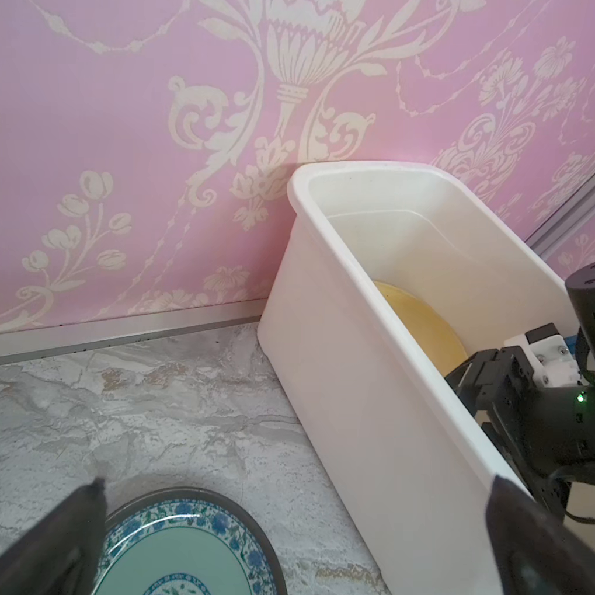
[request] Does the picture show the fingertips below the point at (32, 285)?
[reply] yes
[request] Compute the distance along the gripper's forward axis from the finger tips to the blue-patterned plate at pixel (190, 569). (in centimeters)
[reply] 9.8
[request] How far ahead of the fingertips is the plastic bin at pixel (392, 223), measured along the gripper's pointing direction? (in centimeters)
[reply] 35.9
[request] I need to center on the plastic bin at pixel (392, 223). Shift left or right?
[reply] right
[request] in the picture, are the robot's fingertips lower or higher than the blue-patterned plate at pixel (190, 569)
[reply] higher
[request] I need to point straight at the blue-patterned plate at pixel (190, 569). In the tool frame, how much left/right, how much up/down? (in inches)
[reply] 2.8 left and 8.0 down
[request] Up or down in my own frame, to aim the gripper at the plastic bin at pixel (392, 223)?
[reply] down
